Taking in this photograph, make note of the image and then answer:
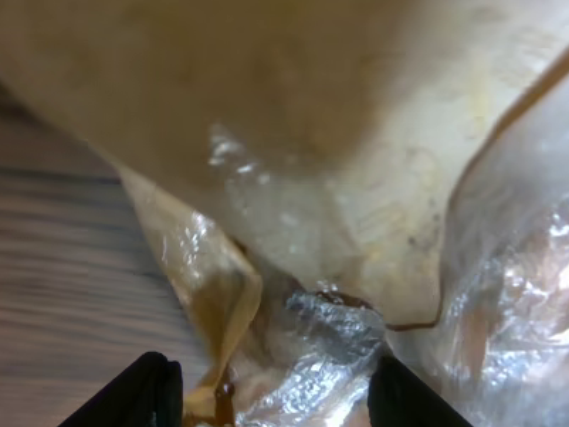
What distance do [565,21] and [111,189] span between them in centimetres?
8.5

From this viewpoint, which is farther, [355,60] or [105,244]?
[105,244]

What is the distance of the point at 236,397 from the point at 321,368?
0.79 inches

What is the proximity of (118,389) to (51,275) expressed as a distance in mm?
39

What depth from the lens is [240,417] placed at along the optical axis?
0.101 meters

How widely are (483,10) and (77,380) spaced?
0.128 meters

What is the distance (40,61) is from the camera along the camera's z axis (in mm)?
73

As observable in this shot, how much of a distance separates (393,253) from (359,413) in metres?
0.038

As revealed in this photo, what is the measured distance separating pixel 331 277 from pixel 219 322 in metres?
0.027

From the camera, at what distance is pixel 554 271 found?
0.110 m

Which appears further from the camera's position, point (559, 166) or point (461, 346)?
point (461, 346)

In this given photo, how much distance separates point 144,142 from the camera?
0.271 feet

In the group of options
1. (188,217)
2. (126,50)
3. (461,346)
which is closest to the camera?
(126,50)

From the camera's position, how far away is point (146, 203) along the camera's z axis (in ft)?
0.296

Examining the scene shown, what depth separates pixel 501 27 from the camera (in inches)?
2.97

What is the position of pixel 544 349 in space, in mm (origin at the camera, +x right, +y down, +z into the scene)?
(67, 35, 121)

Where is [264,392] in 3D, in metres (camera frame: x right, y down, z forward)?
(-0.005, 0.040, 0.102)

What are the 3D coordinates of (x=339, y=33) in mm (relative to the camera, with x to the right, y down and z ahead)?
(8, -28, 71)

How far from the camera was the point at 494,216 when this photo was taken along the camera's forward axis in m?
0.098

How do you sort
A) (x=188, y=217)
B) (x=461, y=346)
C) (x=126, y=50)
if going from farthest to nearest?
(x=461, y=346) → (x=188, y=217) → (x=126, y=50)

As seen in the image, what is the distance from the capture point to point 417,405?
0.237 ft

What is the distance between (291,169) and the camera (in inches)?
3.42
